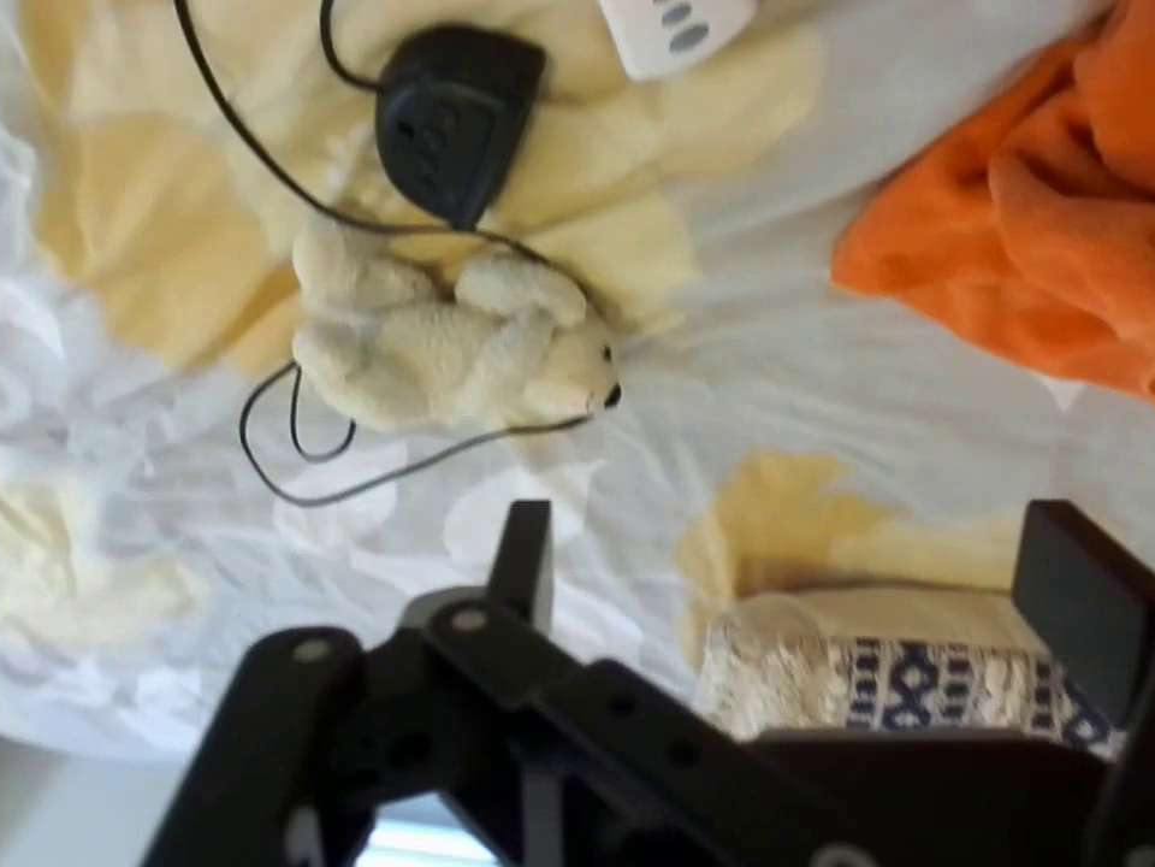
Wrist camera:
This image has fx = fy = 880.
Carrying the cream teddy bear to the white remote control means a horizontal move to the right in the frame.
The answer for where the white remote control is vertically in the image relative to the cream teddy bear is up.
